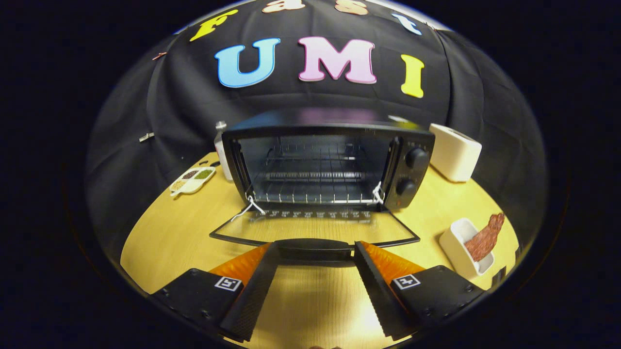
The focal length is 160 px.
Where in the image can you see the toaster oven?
[330,160]

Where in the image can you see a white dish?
[458,249]

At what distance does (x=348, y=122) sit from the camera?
0.658 ft

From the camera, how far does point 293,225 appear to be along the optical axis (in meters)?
0.276

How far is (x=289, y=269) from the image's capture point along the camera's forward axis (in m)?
0.200

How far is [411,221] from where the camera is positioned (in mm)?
262

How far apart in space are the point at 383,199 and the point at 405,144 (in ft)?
0.406

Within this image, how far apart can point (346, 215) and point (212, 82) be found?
32.91 inches

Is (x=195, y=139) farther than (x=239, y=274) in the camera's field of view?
Yes

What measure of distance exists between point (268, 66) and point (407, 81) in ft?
2.233

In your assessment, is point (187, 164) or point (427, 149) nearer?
point (427, 149)

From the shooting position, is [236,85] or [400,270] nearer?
[400,270]

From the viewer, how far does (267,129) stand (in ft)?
0.634

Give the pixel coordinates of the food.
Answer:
(485, 237)

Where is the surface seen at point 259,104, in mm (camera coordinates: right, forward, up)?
(-247, 605, 390)

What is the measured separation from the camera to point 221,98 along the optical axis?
0.544 m

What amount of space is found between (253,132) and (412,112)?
0.824 metres

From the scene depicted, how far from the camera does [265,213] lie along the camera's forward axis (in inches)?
11.44

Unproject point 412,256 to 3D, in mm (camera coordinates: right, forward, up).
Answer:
(157, 194, -141)

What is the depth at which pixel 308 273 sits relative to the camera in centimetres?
19.3

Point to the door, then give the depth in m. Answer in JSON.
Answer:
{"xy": [315, 229], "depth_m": 0.266}
